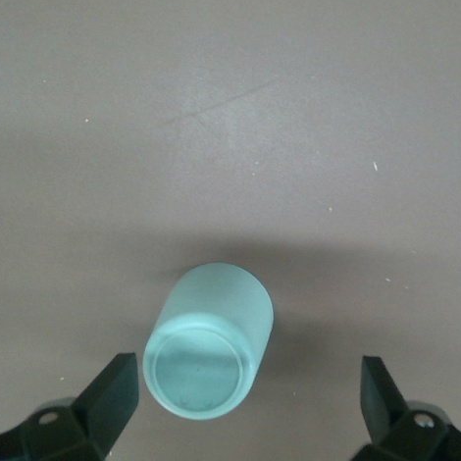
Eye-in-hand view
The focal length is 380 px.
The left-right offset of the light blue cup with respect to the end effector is 23 mm left.
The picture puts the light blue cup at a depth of 184 mm.
